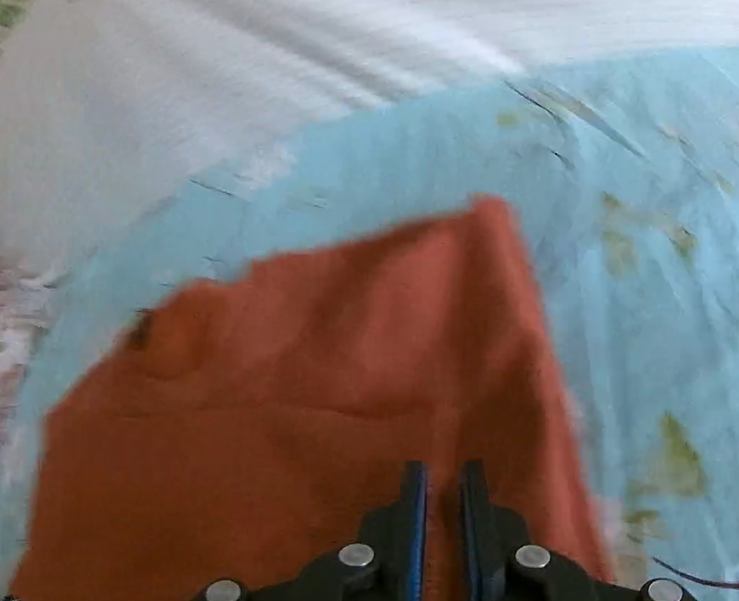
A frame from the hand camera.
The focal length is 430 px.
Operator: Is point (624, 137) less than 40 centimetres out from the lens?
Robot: yes
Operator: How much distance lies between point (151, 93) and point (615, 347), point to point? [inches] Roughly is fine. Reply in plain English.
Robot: The distance from point (151, 93) to point (615, 347) is 17 inches.
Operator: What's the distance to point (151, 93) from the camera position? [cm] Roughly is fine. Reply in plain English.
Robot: From the viewpoint of this photo, point (151, 93) is 36 centimetres away.
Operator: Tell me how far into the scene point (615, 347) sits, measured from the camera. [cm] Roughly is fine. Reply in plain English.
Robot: Relative to the camera, point (615, 347) sits at a depth of 15 centimetres.
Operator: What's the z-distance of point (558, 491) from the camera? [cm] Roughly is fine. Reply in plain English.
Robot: Looking through the camera, point (558, 491) is about 12 centimetres away.
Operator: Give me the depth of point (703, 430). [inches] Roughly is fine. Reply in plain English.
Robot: The distance from the camera to point (703, 430) is 4 inches.
